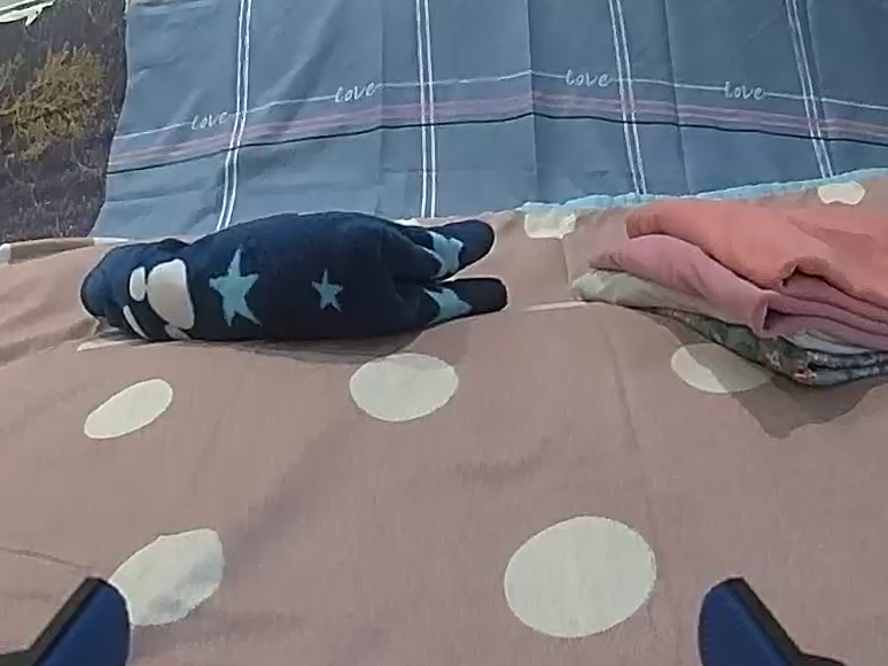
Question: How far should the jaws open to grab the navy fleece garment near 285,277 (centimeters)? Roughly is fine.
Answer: ~9 centimeters

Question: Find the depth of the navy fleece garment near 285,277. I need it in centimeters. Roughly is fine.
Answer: ~49 centimeters

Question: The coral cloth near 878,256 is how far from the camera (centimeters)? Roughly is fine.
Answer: ~39 centimeters

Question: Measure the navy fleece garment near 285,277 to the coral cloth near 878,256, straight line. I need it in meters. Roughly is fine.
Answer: ~0.41 meters

